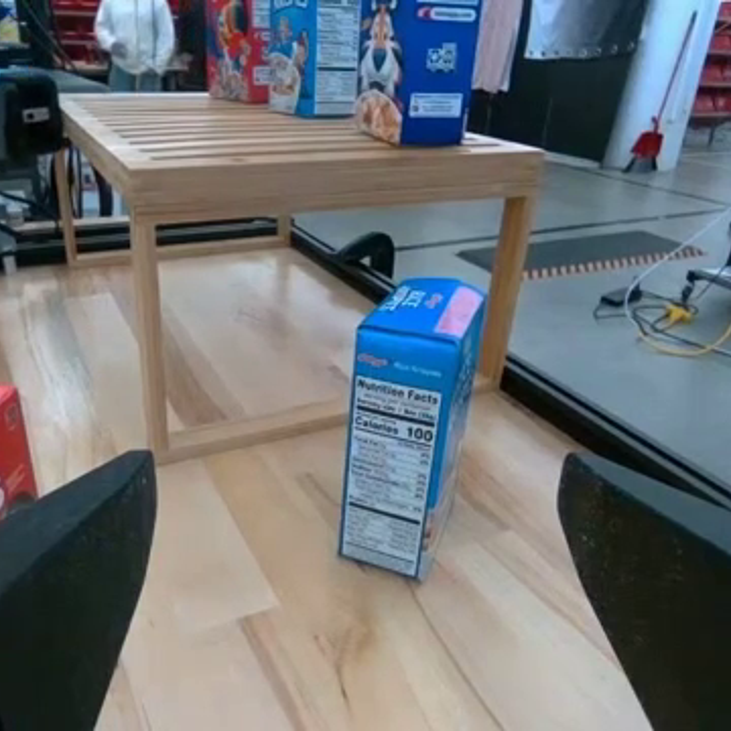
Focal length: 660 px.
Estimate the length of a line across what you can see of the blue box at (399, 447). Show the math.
Real size ≈ 13.5 cm
Edges: (378, 567), (429, 279)
Size in the image = √((429 - 378)² + (567 - 279)²) = 292 px
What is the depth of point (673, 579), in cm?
8.2
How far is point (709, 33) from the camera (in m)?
4.787
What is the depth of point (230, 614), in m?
0.278
